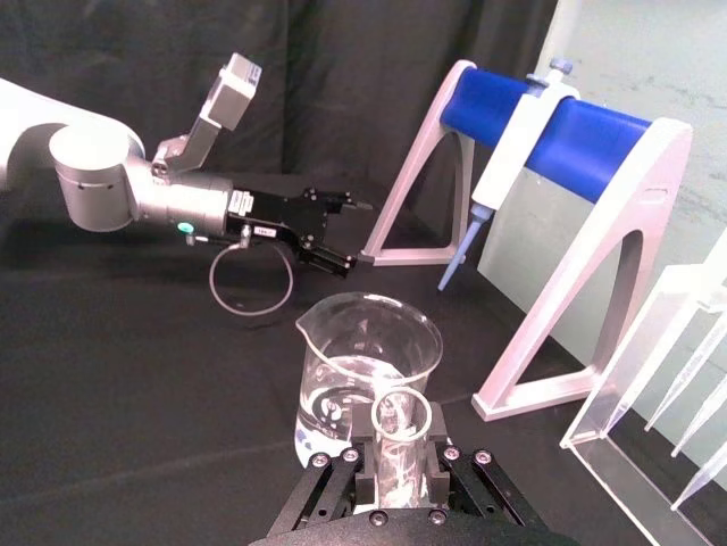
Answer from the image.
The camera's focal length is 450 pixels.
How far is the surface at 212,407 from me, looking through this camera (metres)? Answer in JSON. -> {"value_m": 0.371}
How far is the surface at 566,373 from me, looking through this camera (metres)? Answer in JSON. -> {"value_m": 0.494}
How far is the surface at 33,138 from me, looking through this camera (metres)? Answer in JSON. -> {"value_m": 0.394}
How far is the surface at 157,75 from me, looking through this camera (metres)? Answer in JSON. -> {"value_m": 0.722}
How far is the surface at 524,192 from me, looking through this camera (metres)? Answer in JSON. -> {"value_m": 0.943}
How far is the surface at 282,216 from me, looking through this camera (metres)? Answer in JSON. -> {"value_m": 0.442}
